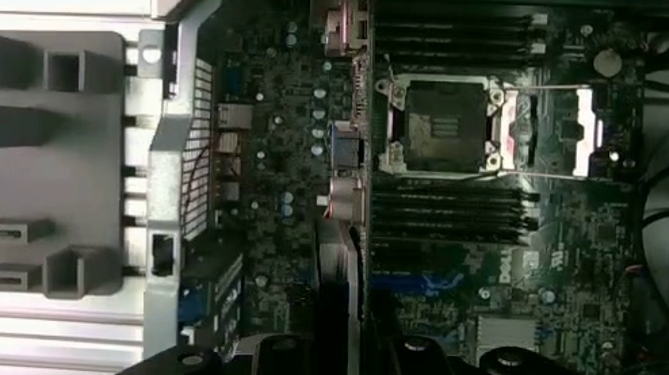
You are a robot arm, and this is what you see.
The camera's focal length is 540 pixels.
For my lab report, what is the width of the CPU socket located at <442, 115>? 80 mm
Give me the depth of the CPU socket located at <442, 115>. 387 mm
